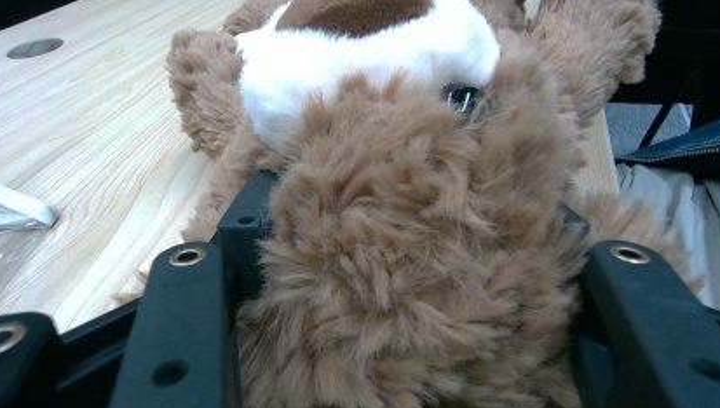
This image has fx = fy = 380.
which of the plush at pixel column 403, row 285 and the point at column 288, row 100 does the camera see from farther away The point at column 288, row 100.
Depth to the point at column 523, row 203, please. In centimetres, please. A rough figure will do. 8 centimetres.
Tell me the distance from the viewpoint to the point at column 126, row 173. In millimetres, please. 229 millimetres.
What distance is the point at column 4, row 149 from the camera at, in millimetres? 255 millimetres.
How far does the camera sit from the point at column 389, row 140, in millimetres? 77 millimetres.
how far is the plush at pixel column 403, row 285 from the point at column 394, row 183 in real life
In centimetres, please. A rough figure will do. 2 centimetres.
